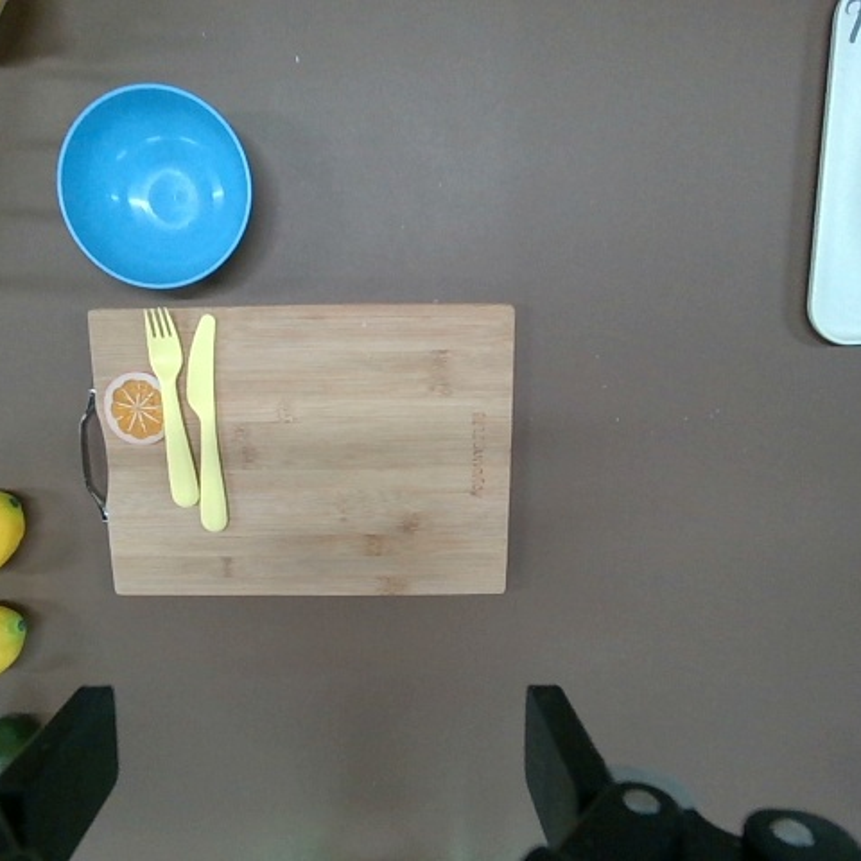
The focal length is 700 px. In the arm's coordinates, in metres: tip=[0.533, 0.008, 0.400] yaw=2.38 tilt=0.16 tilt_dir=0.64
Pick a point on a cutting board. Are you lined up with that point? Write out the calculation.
Cutting board: at (366, 413)
Where the gripper would land: (366, 394)
Gap right in the image ≈ 0.000 m
Gap up in the image ≈ -0.015 m
Image right, in the arm's axes = (cos(yaw), sin(yaw)) = (cos(2.38), sin(2.38)) = (-0.724, 0.690)
Image up, in the arm's axes = (-sin(yaw), cos(yaw)) = (-0.690, -0.724)
Move = gap right × image right + gap up × image up = 0.000 × (-0.724, 0.690) + (-0.015) × (-0.690, -0.724) = (0.010, 0.011) m
New position = tip + move = (0.533, 0.008) + (0.010, 0.011) = (0.543, 0.019) m
Length of the move = √(0.010² + 0.011²) = 0.015 m
Lined up (within 0.02 m)? 0.015 < 0.02, so yes
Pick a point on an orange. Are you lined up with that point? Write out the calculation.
Orange: at (135, 422)
Where the gripper would land: (366, 394)
Gap right in the image ≈ -0.183 m
Gap up in the image ≈ -0.018 m
Image right, in the arm's axes = (cos(yaw), sin(yaw)) = (cos(2.38), sin(2.38)) = (-0.724, 0.690)
Image up, in the arm's axes = (-sin(yaw), cos(yaw)) = (-0.690, -0.724)
Move = gap right × image right + gap up × image up = -0.183 × (-0.724, 0.690) + (-0.018) × (-0.690, -0.724) = (0.145, -0.113) m
New position = tip + move = (0.533, 0.008) + (0.145, -0.113) = (0.678, -0.105) m
Length of the move = √(0.145² + (-0.113)²) = 0.184 m
Lined up (within 0.02 m)? 0.184 ≥ 0.02, so no
